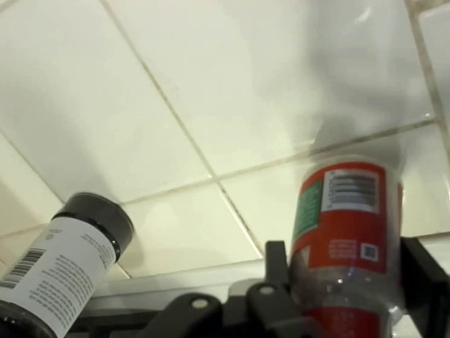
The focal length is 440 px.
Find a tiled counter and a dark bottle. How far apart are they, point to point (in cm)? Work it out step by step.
Tiled counter: at (164, 166), depth ~ 23.8 cm
Dark bottle: at (34, 286), depth ~ 21.8 cm
Offset across the image ~ 8.5 cm
Depth offset = 23.8 - 21.8 = 2.0 cm
Straight-line distance = sqrt(offset across the image**2 + depth offset**2) = sqrt(8.5**2 + 2.0**2) = 8.7 cm
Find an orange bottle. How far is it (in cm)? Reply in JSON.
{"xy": [342, 232], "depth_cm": 14.6}
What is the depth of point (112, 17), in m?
0.189
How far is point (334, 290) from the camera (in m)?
0.137
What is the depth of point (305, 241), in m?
0.152
